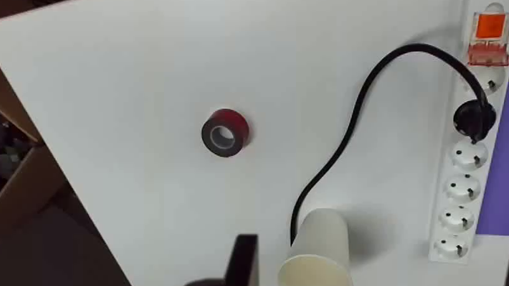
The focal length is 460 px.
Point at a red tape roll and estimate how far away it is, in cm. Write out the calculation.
Location: (225, 133)
Edge pixels: (209, 150), (243, 116)
Size in pixels = sqrt((243 - 209)**2 + (150 - 116)**2) = 48 px
True size ~ 5.6 cm
Distance = focal length * true size / size in pixels = 460 * 5.6 / 48 = 53.7 cm
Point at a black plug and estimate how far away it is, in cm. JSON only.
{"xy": [470, 120], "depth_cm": 45.2}
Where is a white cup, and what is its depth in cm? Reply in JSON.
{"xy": [316, 279], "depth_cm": 54.7}
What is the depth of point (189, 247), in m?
0.688
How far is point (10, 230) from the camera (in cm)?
139.3
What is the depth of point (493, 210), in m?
0.562
